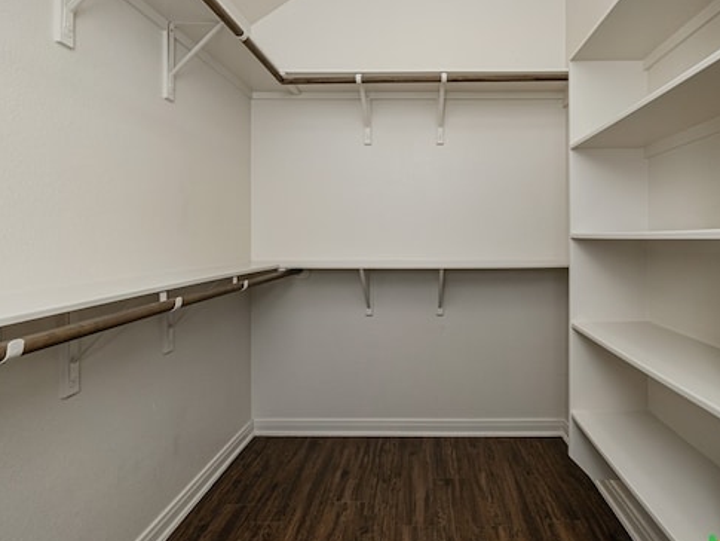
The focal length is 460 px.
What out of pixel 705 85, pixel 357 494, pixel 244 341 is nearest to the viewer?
pixel 705 85

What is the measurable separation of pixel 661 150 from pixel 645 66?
0.39 metres

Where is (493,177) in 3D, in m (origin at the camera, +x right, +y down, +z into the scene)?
(0.72, -0.50, 2.51)

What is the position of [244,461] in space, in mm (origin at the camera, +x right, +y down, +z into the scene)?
(-577, 948, 2329)

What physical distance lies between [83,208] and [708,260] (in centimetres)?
206

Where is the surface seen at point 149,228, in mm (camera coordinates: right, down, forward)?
(-723, -146, 1583)

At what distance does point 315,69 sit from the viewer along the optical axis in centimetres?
245

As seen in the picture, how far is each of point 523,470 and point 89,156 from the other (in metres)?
2.17

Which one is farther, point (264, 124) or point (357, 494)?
point (264, 124)

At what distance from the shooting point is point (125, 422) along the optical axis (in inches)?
59.6

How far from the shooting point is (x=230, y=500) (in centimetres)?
198

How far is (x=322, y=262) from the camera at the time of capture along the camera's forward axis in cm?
238

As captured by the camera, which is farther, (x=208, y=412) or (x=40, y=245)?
(x=208, y=412)

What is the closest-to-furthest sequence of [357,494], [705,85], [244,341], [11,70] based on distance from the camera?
[11,70] < [705,85] < [357,494] < [244,341]

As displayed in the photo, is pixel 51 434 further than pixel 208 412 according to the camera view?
No

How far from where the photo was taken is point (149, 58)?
160 cm

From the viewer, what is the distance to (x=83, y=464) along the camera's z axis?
4.37 ft

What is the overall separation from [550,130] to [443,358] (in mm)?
1358

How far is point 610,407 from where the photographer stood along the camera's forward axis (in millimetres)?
2116

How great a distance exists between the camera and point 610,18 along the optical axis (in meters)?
1.69

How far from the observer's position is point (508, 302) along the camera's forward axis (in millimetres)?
2549

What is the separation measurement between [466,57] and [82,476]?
95.4 inches

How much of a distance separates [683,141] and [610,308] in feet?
2.45
